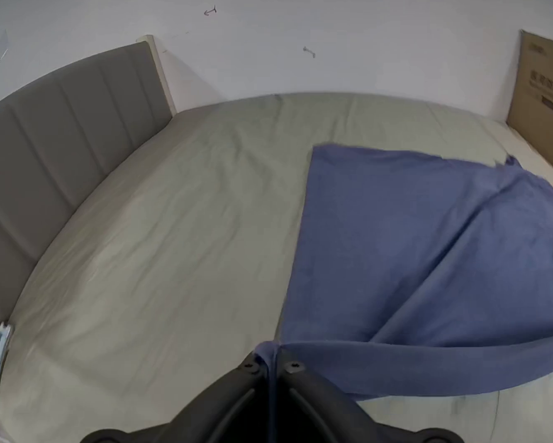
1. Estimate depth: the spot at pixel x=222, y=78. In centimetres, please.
82.9 centimetres.
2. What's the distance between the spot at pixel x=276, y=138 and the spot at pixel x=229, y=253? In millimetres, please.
324 millimetres.
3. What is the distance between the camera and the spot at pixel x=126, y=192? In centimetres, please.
44.1 centimetres.
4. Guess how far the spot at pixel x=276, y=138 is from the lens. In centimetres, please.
50.4 centimetres.
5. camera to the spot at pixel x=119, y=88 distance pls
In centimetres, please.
56.4 centimetres.
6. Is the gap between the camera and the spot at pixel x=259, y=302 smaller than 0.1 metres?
No.
